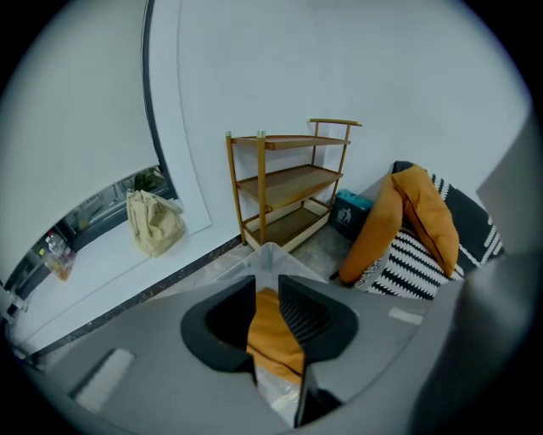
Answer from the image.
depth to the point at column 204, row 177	0.515 meters.
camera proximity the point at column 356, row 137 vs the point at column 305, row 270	The point at column 305, row 270.
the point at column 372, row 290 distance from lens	0.399 meters.
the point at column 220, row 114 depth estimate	0.420 meters.
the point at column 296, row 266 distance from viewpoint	0.472 meters.
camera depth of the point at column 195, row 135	0.404 meters.
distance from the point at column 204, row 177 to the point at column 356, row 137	1.022 meters.
